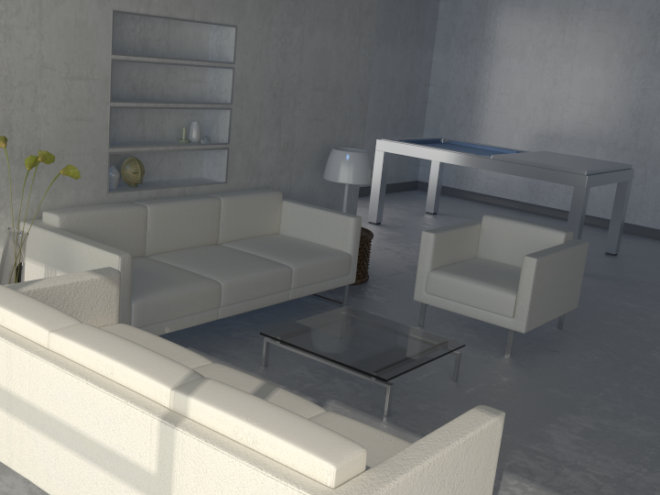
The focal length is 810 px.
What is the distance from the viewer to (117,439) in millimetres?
2271

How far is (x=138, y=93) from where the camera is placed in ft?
15.9

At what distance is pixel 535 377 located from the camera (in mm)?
4338

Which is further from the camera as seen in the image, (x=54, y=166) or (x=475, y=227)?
(x=475, y=227)

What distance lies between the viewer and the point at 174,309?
399 centimetres

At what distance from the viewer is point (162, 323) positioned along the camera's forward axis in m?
3.97

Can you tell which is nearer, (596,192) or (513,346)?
(513,346)

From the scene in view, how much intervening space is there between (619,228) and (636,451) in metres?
4.29

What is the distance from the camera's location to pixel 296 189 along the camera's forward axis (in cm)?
587

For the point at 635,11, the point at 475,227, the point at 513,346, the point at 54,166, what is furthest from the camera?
the point at 635,11

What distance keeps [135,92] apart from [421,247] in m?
1.94

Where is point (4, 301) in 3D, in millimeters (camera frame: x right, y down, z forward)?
(-1096, 181, 2745)

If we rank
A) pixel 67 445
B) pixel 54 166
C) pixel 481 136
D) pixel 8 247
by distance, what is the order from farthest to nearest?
pixel 481 136
pixel 54 166
pixel 8 247
pixel 67 445

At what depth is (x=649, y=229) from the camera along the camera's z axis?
8628 mm

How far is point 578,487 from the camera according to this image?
126 inches

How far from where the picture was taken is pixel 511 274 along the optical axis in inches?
193

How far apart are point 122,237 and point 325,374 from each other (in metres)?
1.34

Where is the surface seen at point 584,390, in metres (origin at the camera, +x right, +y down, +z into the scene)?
(1.33, 0.75, 4.22)

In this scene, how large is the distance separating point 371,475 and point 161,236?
294cm

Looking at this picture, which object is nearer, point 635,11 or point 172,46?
point 172,46

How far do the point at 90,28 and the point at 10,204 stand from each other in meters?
1.00

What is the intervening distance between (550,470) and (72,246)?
2.39 meters

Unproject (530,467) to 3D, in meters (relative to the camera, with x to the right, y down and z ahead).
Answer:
(0.83, 0.91, 3.34)
